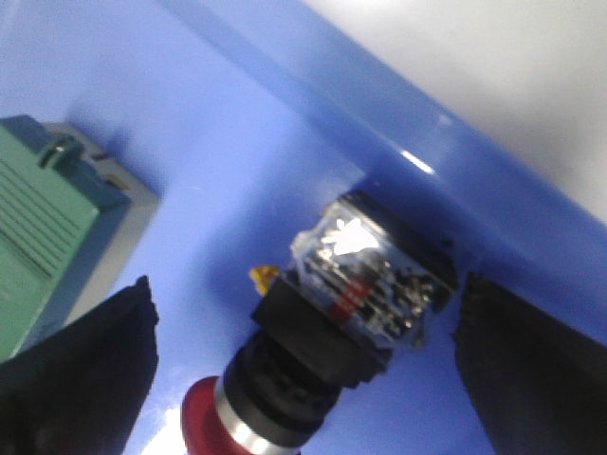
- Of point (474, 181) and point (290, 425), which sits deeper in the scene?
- Point (290, 425).
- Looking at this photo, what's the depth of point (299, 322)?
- 114 millimeters.
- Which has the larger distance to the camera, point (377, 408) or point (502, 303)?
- Point (377, 408).
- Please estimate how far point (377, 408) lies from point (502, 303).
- 66 millimeters.
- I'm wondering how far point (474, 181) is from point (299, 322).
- 52 millimeters.
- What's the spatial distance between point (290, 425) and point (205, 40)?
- 112 millimeters.
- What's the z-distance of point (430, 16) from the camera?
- 126 millimeters.
